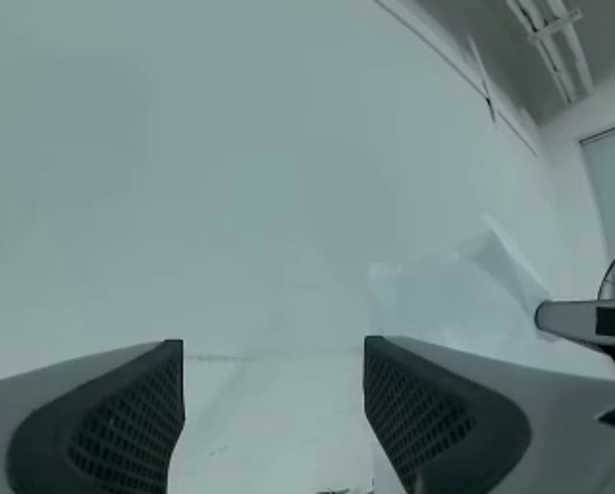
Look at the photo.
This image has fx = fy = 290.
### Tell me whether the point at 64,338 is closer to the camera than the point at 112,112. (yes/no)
Yes.

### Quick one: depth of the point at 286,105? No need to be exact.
It's roughly 489 millimeters from the lens.

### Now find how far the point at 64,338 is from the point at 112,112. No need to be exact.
That's roughly 294 millimeters.

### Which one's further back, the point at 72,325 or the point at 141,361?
The point at 72,325 is deeper.

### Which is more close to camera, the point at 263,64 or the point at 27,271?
It's the point at 27,271.

